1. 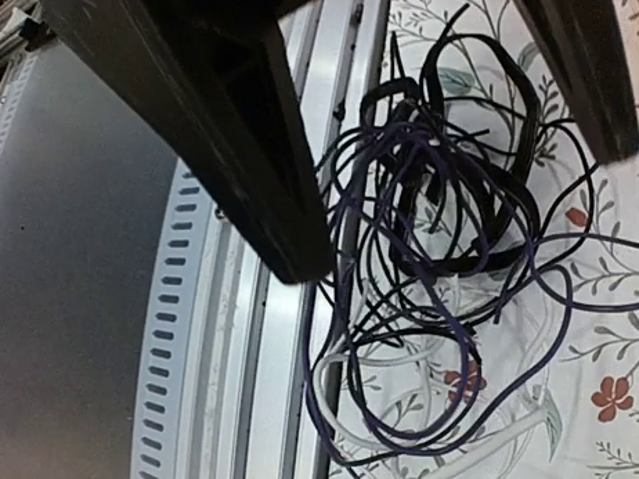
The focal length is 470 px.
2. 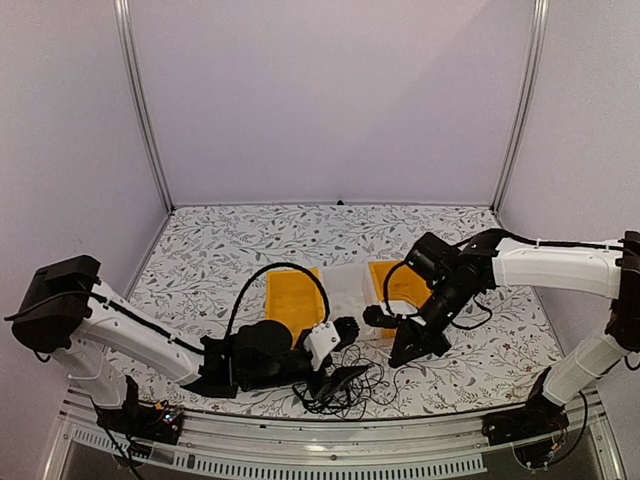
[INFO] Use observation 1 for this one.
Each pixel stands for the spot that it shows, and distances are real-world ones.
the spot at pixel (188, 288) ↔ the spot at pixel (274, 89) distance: 186 mm
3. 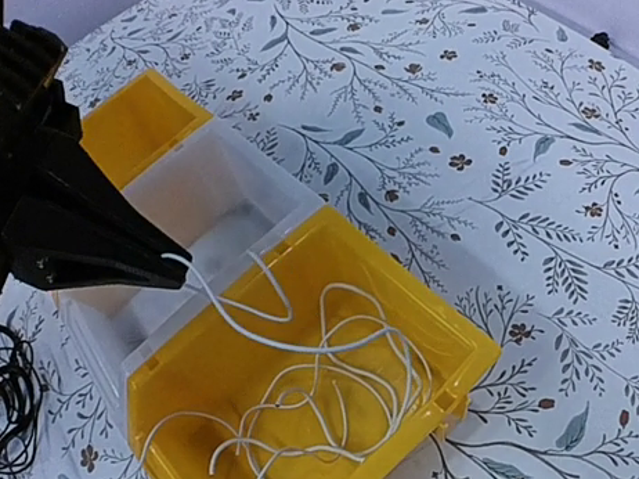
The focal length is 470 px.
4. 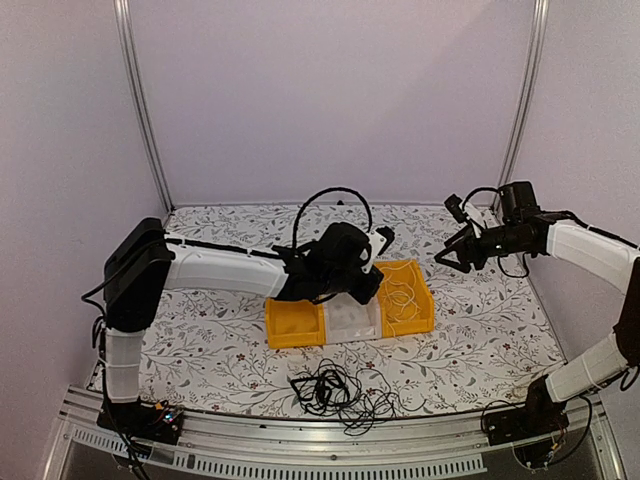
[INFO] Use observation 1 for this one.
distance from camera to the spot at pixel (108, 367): 285 mm
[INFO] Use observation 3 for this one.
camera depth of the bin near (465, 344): 196 mm
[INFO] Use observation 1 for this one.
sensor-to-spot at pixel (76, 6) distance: 72 mm
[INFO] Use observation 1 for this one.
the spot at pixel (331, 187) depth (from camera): 240 mm
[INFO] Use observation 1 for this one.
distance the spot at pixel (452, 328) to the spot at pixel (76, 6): 172 mm
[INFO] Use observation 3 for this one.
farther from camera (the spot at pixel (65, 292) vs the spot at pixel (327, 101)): the spot at pixel (327, 101)
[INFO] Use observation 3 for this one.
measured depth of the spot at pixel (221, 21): 556 mm
